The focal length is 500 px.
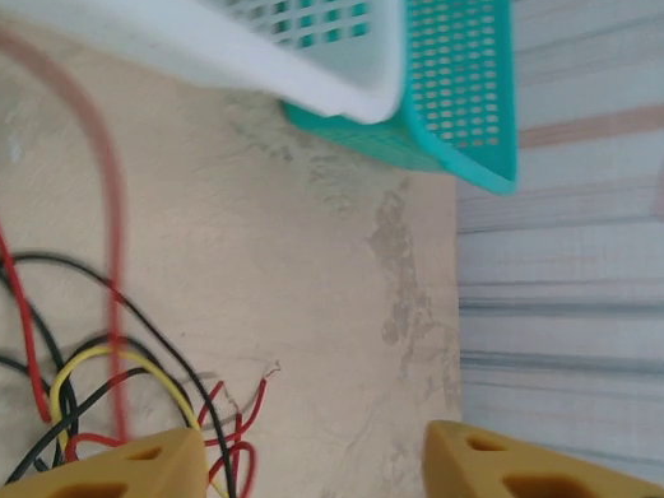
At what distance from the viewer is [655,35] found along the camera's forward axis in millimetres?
613

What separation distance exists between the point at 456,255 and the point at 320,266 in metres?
0.324

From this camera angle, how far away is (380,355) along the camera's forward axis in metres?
0.448

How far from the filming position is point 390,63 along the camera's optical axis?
0.243 meters

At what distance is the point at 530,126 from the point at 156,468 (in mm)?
703

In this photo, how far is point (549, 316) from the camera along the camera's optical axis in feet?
2.149

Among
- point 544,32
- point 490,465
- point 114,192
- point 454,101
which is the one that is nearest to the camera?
point 490,465

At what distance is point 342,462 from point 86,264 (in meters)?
0.263

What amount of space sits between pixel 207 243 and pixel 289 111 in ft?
0.383

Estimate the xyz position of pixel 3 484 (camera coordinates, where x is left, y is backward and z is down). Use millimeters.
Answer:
(124, -177, 89)

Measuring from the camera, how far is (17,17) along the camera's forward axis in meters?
0.193

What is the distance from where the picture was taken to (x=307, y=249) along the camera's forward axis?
1.182 ft

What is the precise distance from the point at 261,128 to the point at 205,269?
105 millimetres

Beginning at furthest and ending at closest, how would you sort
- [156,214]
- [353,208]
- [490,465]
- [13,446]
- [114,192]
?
[353,208]
[156,214]
[114,192]
[13,446]
[490,465]

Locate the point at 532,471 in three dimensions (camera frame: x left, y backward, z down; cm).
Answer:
(-2.9, -7.1, 3.2)

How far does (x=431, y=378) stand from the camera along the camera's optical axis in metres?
0.553

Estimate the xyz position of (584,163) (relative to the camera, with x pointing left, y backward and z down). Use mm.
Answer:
(-319, -645, -108)

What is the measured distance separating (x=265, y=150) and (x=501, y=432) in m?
0.544

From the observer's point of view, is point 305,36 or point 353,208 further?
point 353,208

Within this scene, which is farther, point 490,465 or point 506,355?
point 506,355

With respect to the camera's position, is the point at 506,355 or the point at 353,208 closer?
the point at 353,208

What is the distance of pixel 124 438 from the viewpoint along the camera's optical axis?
223 millimetres

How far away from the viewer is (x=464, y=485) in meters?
0.071
